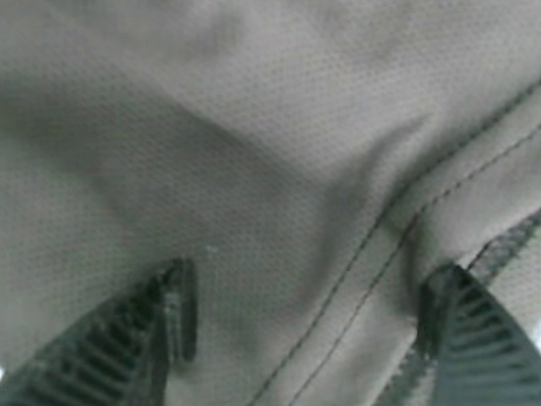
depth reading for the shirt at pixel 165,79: 13.1 cm.
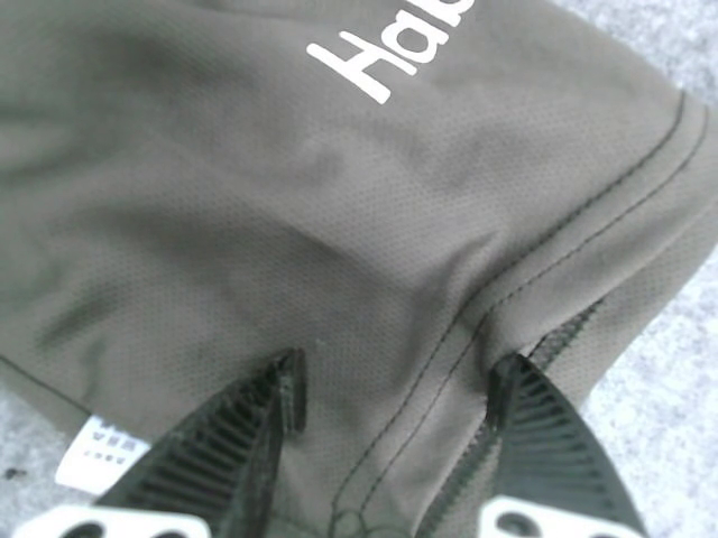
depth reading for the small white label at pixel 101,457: 12.2 cm.
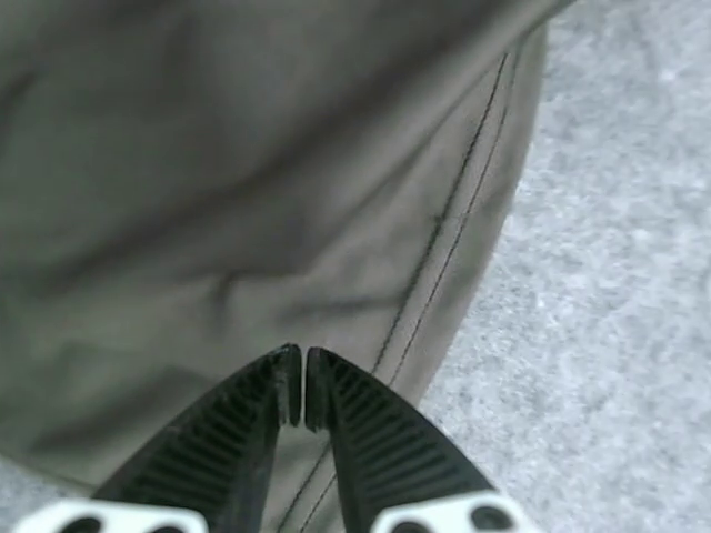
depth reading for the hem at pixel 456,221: 16.0 cm.
